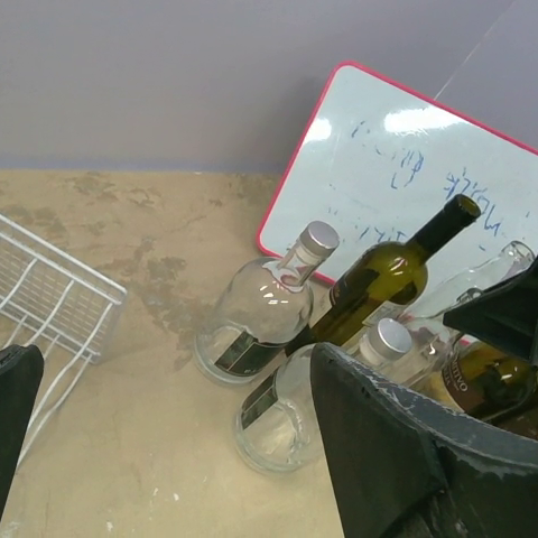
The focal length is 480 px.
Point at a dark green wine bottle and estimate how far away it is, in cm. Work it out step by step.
Pixel: (380, 285)
Edge pixels: (363, 255), (402, 306)
Apparent size = √((402 − 363)² + (306 − 255)²) = 64 px
True size ≈ 6.8 cm
Depth = focal length × true size / apparent size = 480 × 6.8 / 64 = 51.0 cm
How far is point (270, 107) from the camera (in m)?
0.77
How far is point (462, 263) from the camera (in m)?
0.72
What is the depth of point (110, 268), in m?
0.63
